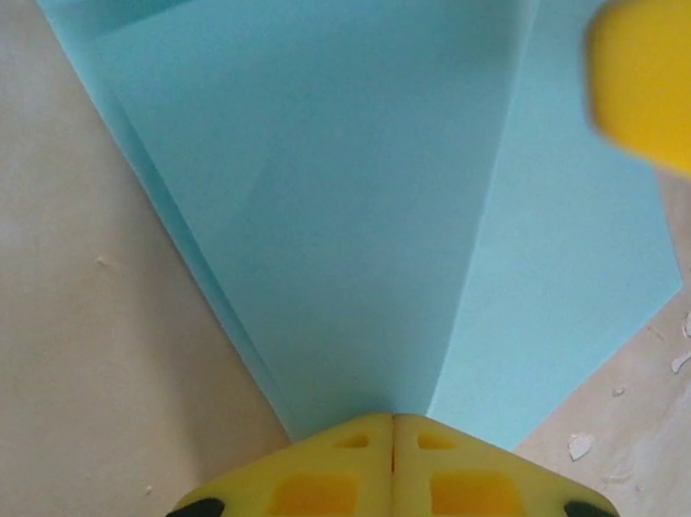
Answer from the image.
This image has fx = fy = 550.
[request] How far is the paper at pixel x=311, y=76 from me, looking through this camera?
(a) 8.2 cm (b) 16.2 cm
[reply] a
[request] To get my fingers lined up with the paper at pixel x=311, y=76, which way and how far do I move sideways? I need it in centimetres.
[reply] left 1.2 cm
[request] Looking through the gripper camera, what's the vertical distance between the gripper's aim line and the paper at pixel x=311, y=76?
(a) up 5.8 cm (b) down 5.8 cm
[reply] a
